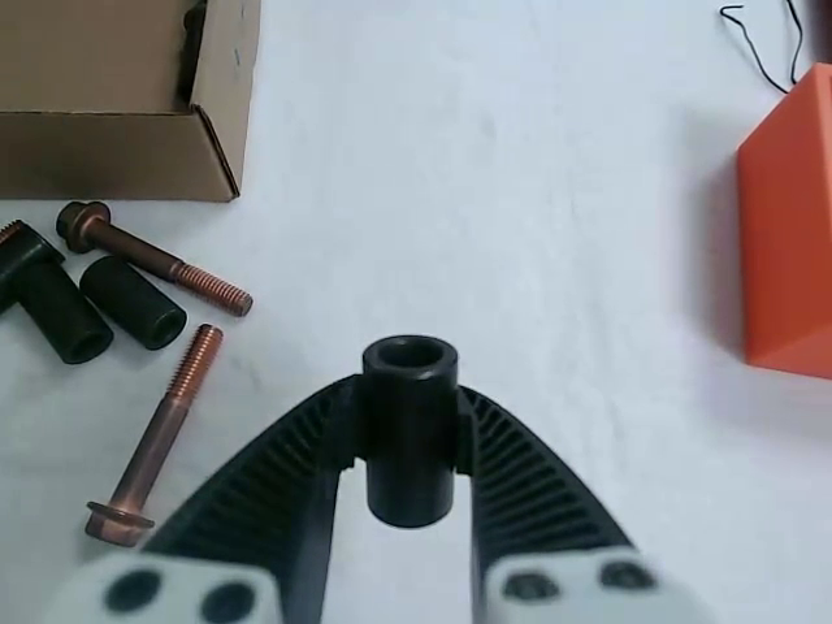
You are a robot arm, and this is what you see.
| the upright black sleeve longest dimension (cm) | 4.4 |
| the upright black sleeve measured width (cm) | 2.1 |
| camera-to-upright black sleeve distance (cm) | 12.5 |
